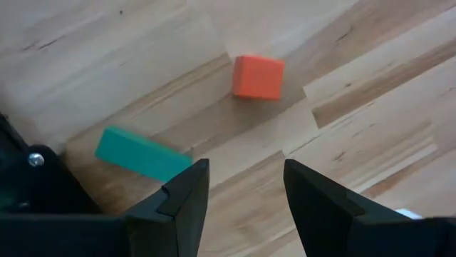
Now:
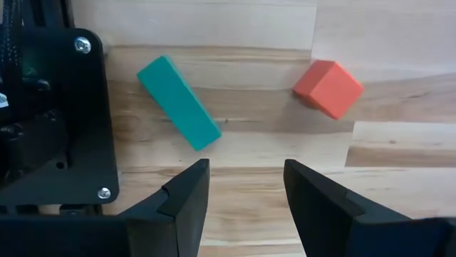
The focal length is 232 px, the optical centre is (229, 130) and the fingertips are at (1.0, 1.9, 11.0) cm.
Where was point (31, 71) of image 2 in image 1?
[9, 201]
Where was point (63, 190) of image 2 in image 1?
out of view
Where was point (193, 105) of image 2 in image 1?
[154, 152]
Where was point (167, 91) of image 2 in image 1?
[126, 154]
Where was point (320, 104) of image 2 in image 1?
[255, 96]
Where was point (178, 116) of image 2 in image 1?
[148, 168]
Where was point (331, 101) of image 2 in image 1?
[263, 89]
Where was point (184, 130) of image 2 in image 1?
[158, 176]
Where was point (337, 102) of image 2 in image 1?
[268, 87]
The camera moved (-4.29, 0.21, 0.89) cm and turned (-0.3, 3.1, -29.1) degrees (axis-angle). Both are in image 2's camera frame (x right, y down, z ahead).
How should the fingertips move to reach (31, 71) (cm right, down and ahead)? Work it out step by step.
Match in image 1: (9, 201)
Lens distortion: small
With the camera's turn undone = (9, 201) rotated by (0.3, -3.1, 29.1) degrees = (-23, 78)
Parallax in x = -23 - 31 = -54 px
Pixels from centre = -23 - 229 = -252 px
Depth = (focal length × move right - pixels from centre × move ahead) / parallax = (232 × (-4.29) - (-252) × 0.89) / (-54) = (-995.28 - (-224.28)) / (-54) = -771 / (-54) = 14.3 cm
Right of the camera ≈ -12.4 cm
Down from the camera ≈ -3.7 cm
From the fingertips = (right, down, depth) - fingertips = (-12.4, -3.7, 14.3) - (1.0, 1.9, 11.0) = (-13.4, -5.6, 3.3) cm
Would closing now pinch that exact spot? no
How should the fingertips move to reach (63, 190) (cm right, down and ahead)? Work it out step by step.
Match in image 1: out of view, so can't triangulate
Estimated depth ≈ 16.8 cm
Right of the camera ≈ -12.2 cm
Down from the camera ≈ 4.4 cm
From the fingertips = (right, down, depth) - fingertips = (-12.2, 4.4, 16.8) - (1.0, 1.9, 11.0) = (-13.2, 2.5, 5.8) cm
Would closing now pinch that exact spot? no
